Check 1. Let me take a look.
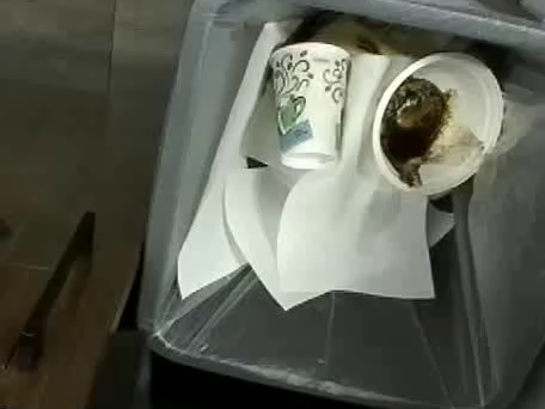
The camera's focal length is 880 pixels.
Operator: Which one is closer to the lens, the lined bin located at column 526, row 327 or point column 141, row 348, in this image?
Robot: point column 141, row 348
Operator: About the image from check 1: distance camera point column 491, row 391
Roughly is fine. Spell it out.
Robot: eighty-eight centimetres
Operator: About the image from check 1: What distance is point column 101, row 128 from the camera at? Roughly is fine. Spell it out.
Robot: one hundred twenty-nine centimetres
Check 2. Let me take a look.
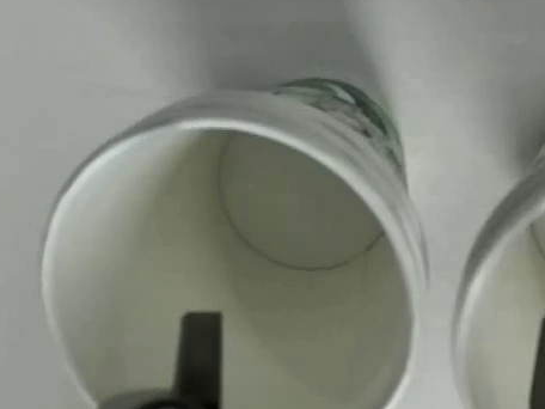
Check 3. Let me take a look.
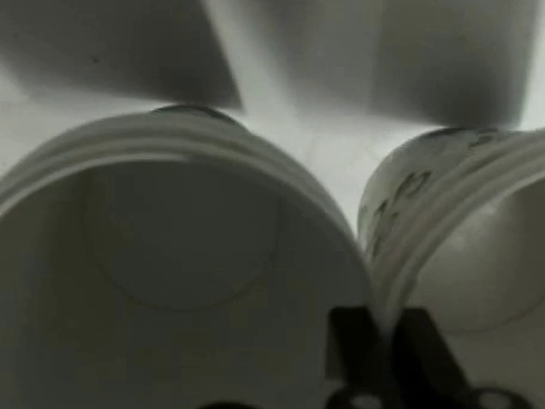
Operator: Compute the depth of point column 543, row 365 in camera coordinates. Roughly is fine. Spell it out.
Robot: twenty-four centimetres
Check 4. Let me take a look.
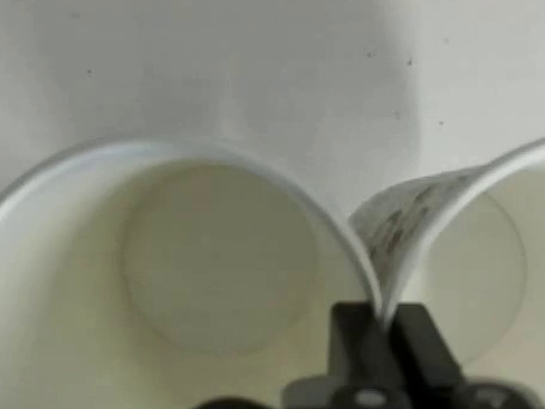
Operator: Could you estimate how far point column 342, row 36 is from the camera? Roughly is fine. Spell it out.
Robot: thirty-two centimetres
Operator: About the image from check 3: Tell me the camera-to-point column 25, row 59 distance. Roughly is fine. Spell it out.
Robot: twenty-six centimetres
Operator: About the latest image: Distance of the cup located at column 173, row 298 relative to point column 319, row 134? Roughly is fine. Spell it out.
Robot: nine centimetres
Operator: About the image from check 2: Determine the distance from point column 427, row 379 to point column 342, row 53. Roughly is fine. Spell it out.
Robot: thirteen centimetres
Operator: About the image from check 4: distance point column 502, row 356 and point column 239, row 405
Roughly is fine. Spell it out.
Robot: fifteen centimetres
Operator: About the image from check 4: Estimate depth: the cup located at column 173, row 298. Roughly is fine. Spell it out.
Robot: twenty-seven centimetres
